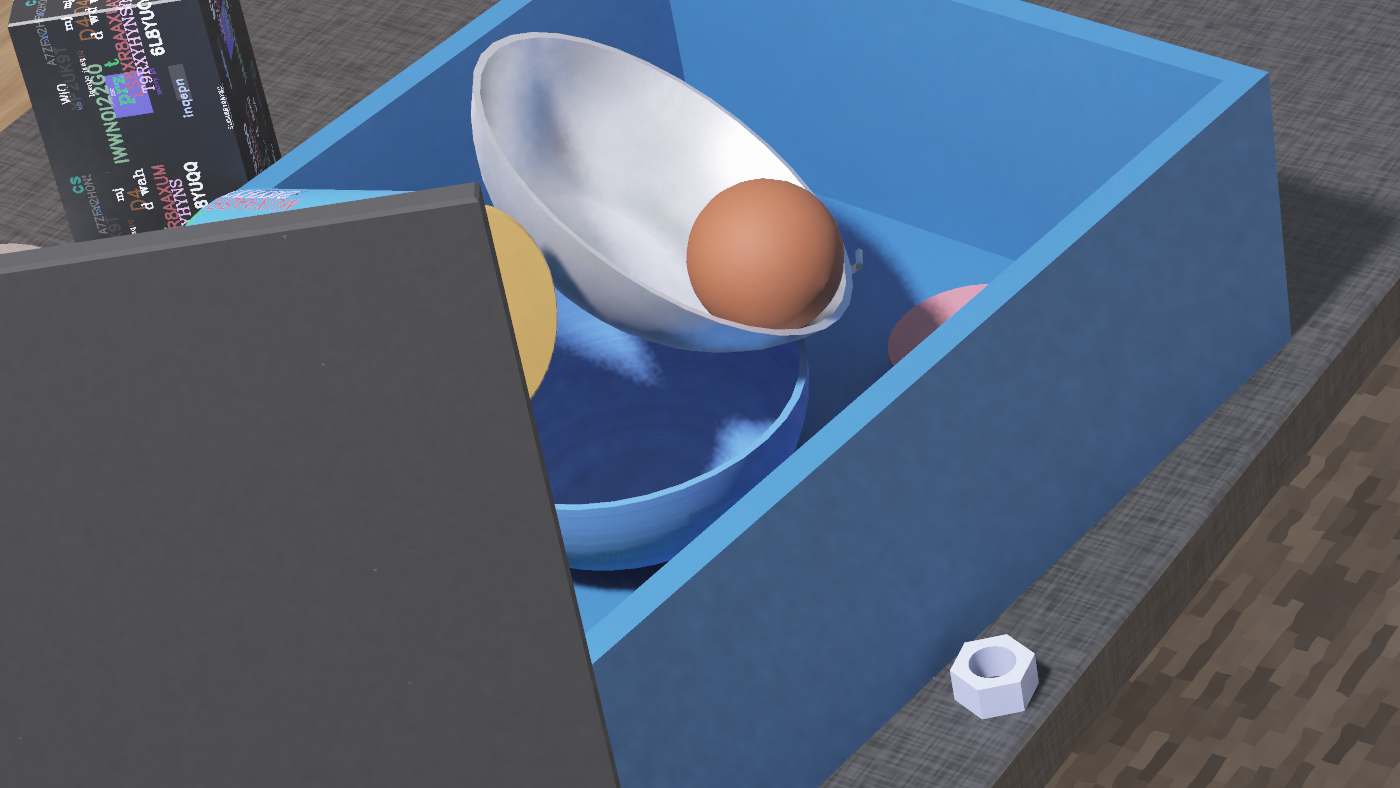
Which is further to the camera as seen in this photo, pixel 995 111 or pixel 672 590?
pixel 995 111

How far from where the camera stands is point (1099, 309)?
1360 millimetres

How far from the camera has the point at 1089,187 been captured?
1.482 meters

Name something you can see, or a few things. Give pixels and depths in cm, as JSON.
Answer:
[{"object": "bowl", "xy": [619, 182], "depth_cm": 146.1}]

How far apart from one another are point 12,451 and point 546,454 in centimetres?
54.3

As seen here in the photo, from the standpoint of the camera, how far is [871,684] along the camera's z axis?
1320 millimetres

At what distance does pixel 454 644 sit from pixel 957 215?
23.89 inches

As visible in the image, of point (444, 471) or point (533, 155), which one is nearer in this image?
point (444, 471)

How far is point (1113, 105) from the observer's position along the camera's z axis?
4.747ft

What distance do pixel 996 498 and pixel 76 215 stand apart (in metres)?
0.370

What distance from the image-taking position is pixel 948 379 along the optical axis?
4.268 feet

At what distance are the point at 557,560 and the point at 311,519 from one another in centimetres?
6.1

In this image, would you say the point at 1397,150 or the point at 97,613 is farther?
the point at 1397,150

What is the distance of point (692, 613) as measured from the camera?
4.033 ft

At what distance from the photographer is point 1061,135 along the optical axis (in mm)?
1476

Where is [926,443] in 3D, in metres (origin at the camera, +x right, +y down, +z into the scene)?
(0.076, 0.017, 1.302)

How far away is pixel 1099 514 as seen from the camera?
1.402 metres

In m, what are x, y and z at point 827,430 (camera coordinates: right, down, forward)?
(0.042, 0.012, 1.272)
